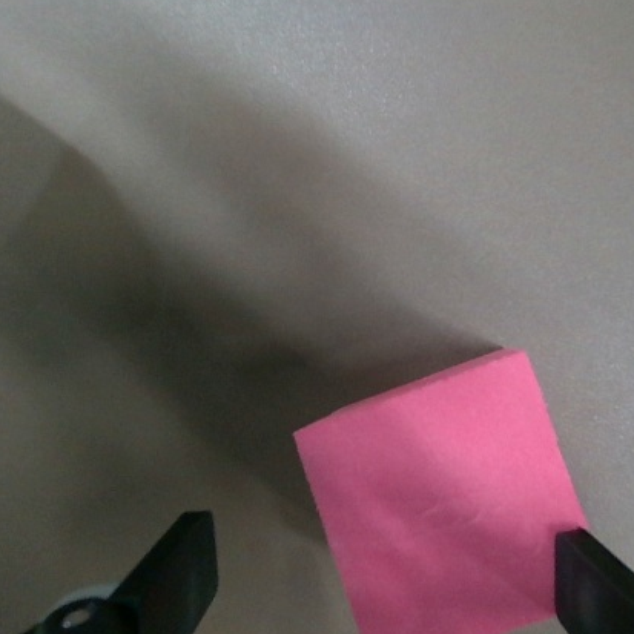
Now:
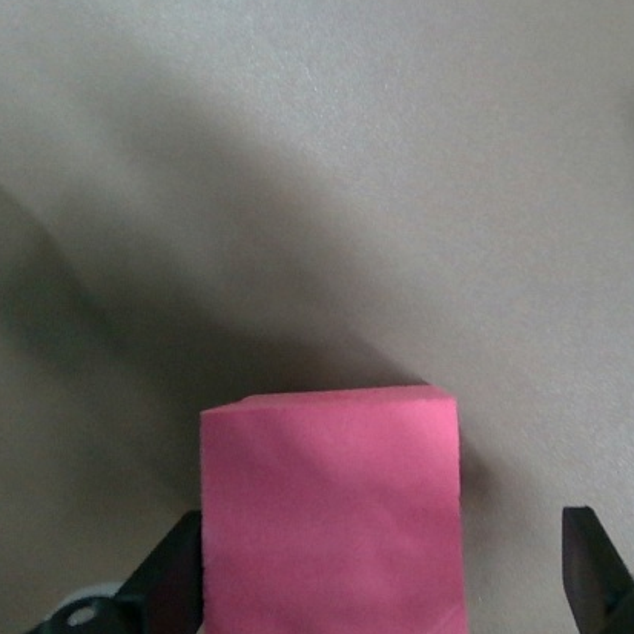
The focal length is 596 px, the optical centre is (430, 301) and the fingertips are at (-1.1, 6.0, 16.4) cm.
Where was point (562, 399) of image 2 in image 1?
out of view
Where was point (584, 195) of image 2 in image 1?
out of view
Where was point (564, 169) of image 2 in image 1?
out of view
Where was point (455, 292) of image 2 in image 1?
[521, 244]
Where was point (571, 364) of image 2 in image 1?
out of view
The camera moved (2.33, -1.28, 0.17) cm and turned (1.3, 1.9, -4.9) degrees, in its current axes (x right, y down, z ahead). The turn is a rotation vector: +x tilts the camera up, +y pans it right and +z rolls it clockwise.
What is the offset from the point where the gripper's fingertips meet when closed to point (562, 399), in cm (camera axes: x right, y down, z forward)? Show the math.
Match in image 1: out of view, so can't triangulate
Depth by eye ≈ 19.5 cm
Right of the camera = (x - centre x) × depth / focal length = (562 - 430) × 19.5 / 596 = 4.3 cm
Down from the camera = (y - centre y) × depth / focal length = (399 - 301) × 19.5 / 596 = 3.2 cm
From the fingertips = (right, down, depth) - fingertips = (4.3, 3.2, 19.5) - (-1.1, 6.0, 16.4) = (5.4, -2.8, 3.1) cm
If I closed now, would that point be between the fingertips? no
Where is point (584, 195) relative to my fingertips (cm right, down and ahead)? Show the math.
Match in image 1: out of view, so can't triangulate
Depth by eye ≈ 20.2 cm
Right of the camera = (x - centre x) × depth / focal length = (584 - 430) × 20.2 / 596 = 5.2 cm
Down from the camera = (y - centre y) × depth / focal length = (195 - 301) × 20.2 / 596 = -3.6 cm
From the fingertips = (right, down, depth) - fingertips = (5.2, -3.6, 20.2) - (-1.1, 6.0, 16.4) = (6.3, -9.6, 3.8) cm
If I closed now, would that point be between the fingertips? no
